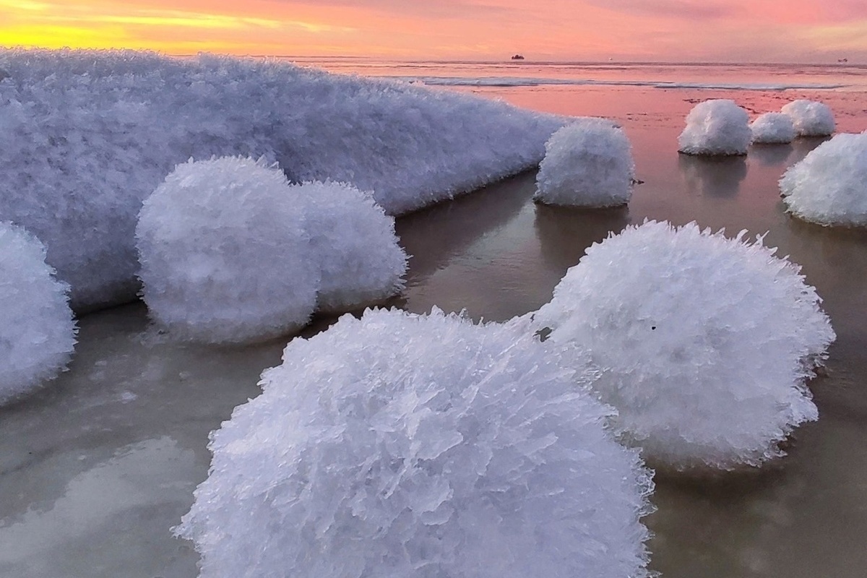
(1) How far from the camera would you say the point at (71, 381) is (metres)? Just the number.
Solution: 1.27
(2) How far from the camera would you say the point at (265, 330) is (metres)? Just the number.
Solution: 1.42
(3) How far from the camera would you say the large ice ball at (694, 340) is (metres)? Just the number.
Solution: 1.05
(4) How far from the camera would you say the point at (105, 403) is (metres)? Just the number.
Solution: 1.21
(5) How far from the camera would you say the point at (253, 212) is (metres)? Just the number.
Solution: 1.40
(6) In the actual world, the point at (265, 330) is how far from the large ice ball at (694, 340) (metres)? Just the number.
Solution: 0.69
